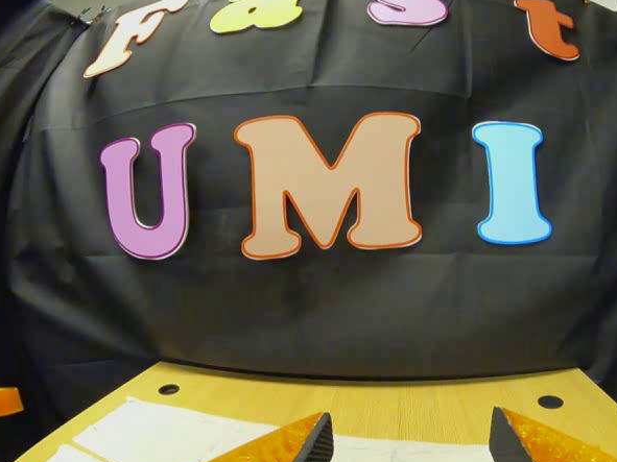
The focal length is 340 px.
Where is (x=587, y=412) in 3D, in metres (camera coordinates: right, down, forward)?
(0.448, 0.345, 0.333)

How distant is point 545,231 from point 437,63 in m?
0.460

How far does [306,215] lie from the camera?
61.6 centimetres

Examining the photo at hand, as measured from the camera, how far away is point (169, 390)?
0.587 metres

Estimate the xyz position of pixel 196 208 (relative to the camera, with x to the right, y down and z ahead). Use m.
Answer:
(-0.227, -0.056, 0.649)

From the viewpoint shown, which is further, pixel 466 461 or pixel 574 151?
pixel 574 151

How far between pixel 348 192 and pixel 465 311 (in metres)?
0.341

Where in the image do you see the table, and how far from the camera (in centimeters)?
[385, 402], 52.0 centimeters

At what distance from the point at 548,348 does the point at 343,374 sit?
1.480ft

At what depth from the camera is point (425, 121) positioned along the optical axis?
0.586 m

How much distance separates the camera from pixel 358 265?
61.1cm

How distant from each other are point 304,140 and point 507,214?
41.9 cm

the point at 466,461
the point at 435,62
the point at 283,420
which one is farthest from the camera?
the point at 435,62

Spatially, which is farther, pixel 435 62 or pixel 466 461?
pixel 435 62

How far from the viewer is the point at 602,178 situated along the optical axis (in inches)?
19.47

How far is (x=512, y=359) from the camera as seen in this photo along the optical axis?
1.810 feet

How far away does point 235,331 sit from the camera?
0.661 metres

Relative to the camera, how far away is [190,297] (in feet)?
2.211
